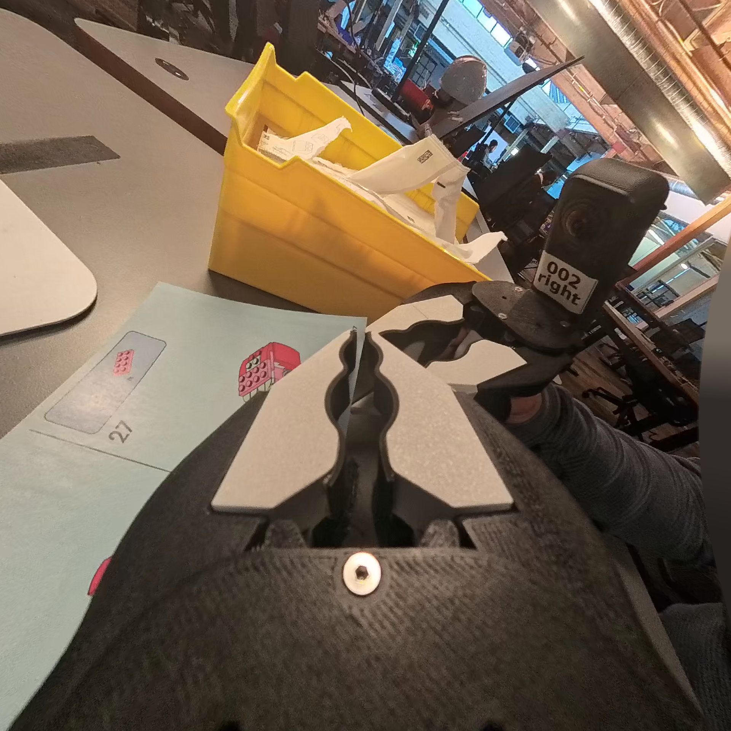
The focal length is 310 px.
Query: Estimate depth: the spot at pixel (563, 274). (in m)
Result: 0.193 metres
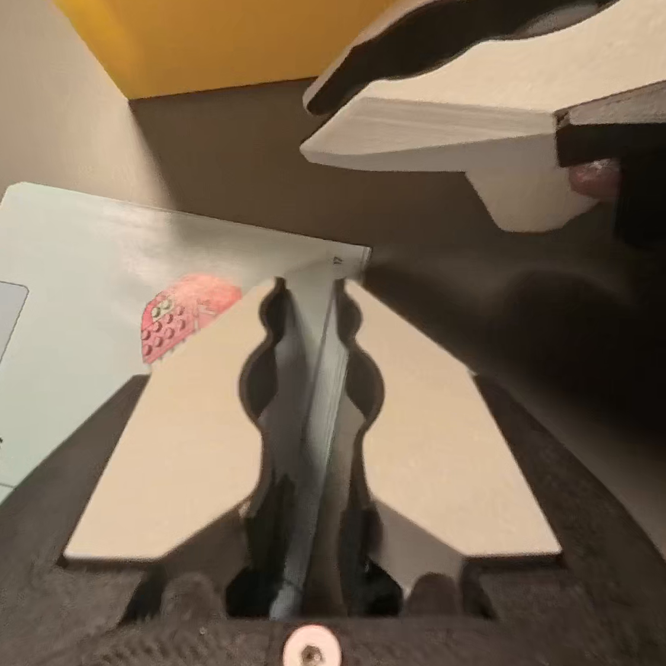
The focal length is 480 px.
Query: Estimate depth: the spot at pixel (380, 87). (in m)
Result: 0.110 metres
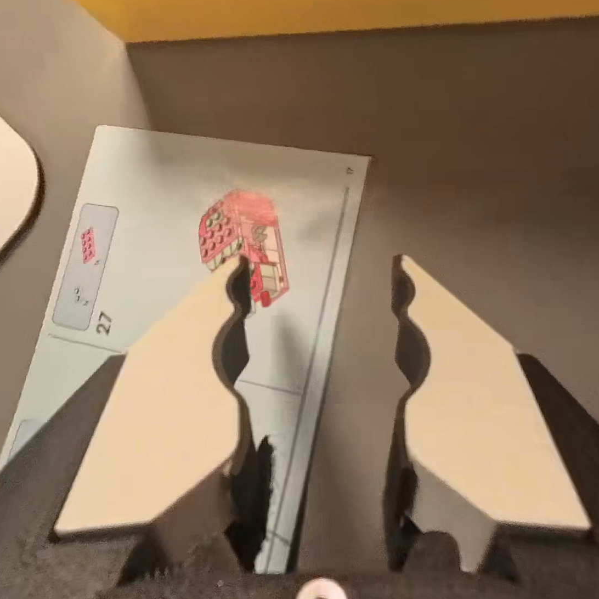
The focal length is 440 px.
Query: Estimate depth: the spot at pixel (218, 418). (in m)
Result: 0.080 metres
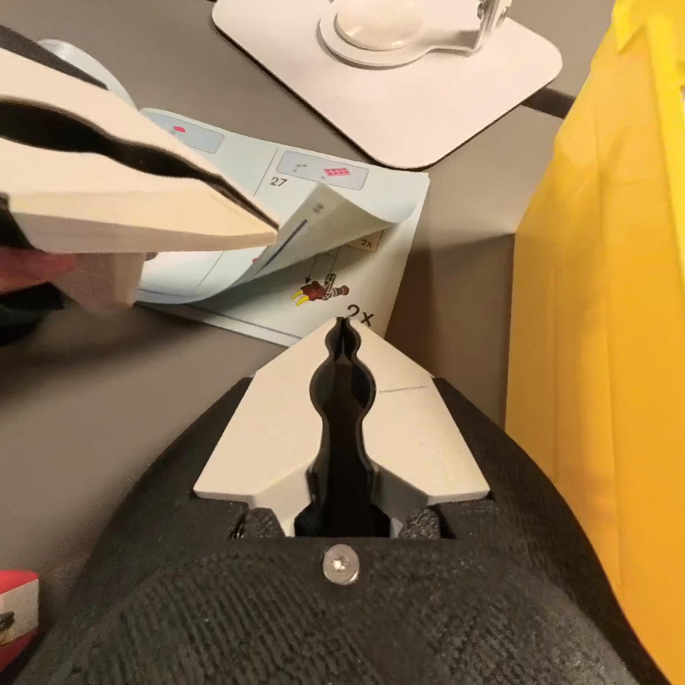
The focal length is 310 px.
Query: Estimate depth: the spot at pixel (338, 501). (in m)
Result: 0.132 metres
